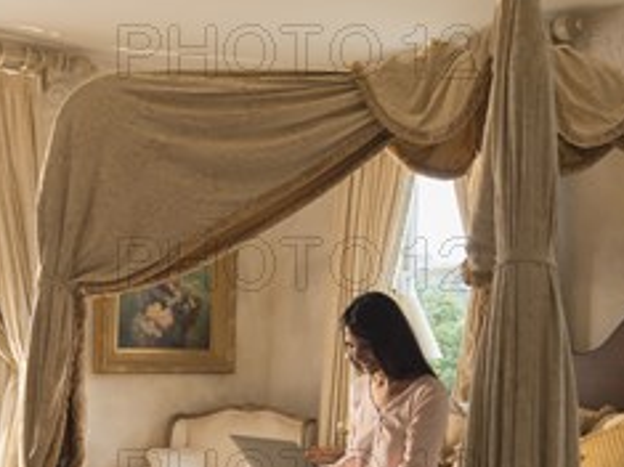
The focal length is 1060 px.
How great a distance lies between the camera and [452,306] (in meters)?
5.86

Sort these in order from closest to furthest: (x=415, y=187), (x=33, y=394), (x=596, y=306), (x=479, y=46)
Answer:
(x=479, y=46) → (x=33, y=394) → (x=596, y=306) → (x=415, y=187)

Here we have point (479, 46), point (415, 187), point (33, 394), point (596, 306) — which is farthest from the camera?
point (415, 187)

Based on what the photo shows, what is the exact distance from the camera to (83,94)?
2.93 metres

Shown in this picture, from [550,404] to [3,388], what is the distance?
4.27 m

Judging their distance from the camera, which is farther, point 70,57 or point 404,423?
point 70,57

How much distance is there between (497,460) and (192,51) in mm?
4297

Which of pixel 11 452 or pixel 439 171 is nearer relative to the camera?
pixel 439 171

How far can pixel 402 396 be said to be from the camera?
11.3 ft

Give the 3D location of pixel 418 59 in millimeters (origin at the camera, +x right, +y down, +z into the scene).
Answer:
(270, -433, 2697)

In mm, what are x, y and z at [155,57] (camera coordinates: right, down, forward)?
(-858, -964, 6033)

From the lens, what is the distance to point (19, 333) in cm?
563

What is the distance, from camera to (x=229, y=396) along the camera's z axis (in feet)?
21.5

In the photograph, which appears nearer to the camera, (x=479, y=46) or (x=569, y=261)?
(x=479, y=46)

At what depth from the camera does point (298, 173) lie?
8.93 ft

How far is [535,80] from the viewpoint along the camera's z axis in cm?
222

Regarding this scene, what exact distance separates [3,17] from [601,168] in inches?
120

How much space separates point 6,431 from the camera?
217 inches

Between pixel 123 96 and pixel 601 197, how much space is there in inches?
110

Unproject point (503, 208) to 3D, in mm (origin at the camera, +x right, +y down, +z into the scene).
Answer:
(401, -51, 2204)

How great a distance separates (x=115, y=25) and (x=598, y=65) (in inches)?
137

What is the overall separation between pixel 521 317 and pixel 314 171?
2.62 ft

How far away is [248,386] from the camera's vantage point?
262 inches
